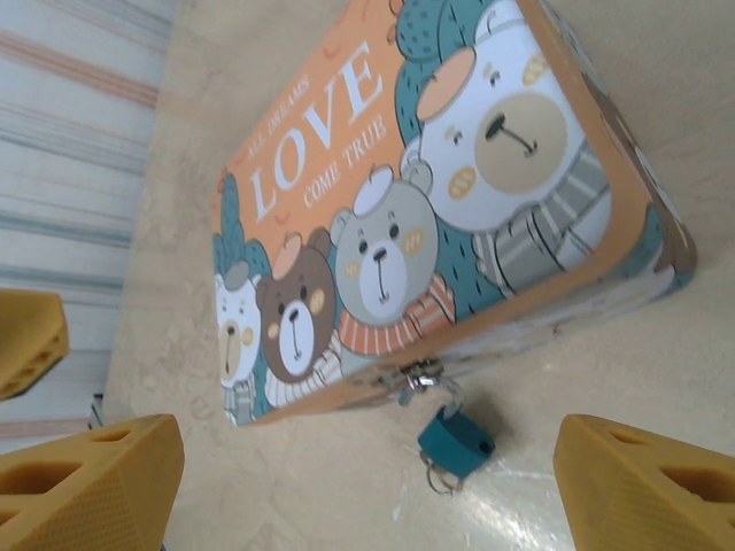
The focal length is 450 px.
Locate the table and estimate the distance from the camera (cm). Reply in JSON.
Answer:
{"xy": [649, 372], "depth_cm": 14.1}

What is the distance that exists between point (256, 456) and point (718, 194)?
29.5 cm

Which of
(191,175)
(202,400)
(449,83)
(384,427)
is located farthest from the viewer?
(191,175)

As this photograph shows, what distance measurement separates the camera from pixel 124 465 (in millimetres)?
75

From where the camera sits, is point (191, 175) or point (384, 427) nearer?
point (384, 427)

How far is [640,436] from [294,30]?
367 mm

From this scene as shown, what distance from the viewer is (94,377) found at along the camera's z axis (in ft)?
2.315

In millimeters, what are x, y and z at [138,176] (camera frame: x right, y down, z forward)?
(-354, -151, 704)

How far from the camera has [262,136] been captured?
0.203m

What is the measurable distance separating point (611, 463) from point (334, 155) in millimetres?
122

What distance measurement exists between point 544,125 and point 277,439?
0.853 feet

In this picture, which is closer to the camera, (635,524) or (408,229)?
(635,524)

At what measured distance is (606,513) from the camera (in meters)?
0.076

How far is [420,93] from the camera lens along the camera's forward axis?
129mm

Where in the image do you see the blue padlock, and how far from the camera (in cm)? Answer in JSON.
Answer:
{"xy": [458, 441], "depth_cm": 16.6}

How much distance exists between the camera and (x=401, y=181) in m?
0.131

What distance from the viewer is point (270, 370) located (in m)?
0.170

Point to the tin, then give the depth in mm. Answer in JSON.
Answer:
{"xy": [379, 207], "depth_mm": 136}

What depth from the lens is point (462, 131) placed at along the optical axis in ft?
0.380

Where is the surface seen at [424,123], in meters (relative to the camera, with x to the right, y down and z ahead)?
(0.017, -0.042, 0.127)
